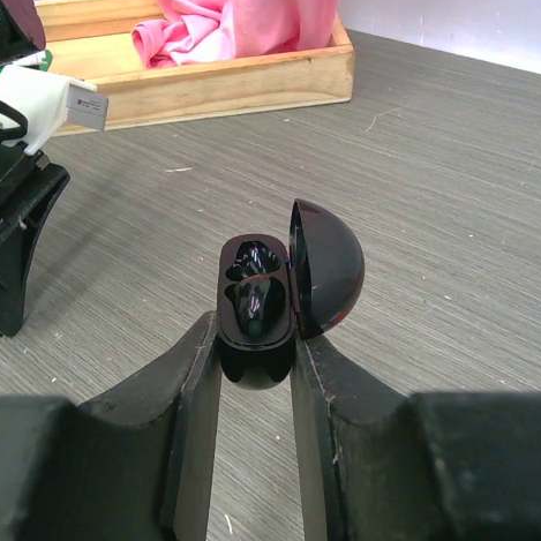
The estimated width of the tiny black earbud at column 257, row 298 is 0.6in.
The range from the camera to the tiny black earbud at column 257, row 298 is 4.5in.
